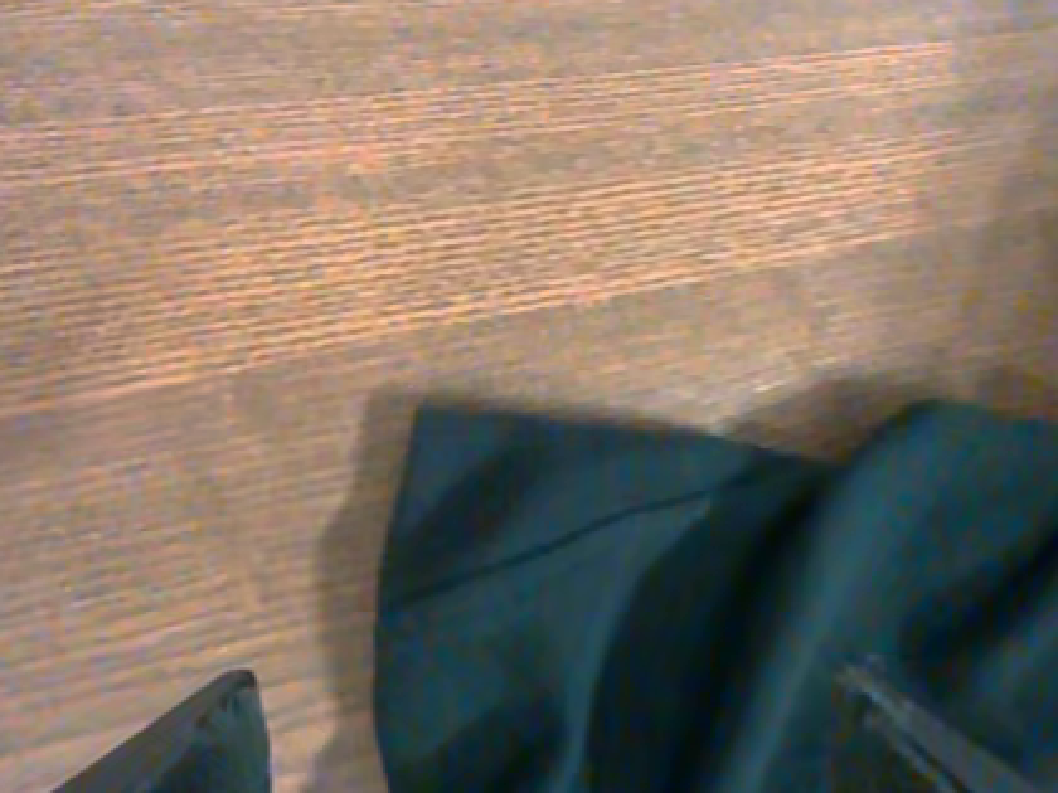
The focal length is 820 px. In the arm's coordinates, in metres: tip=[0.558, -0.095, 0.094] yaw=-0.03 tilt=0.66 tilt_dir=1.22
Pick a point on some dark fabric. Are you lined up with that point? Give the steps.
Dark fabric: at (641, 580)
Going straight down, the gripper lands at: (448, 638)
Gap right in the image ≈ 0.046 m
Gap up in the image ≈ 0.012 m
Image right, in the arm's axes = (cos(yaw), sin(yaw)) = (cos(-0.03), sin(-0.03)) = (1.000, -0.030)
Image up, in the arm's axes = (-sin(yaw), cos(yaw)) = (0.030, 1.000)
Move = gap right × image right + gap up × image up = 0.046 × (1.000, -0.030) + 0.012 × (0.030, 1.000) = (0.046, 0.011) m
Goal = tip + move = (0.558, -0.095) + (0.046, 0.011) = (0.604, -0.084) m
Length of the move = √(0.046² + 0.011²) = 0.047 m
Lined up (within 0.02 m)? 0.047 ≥ 0.02, so no
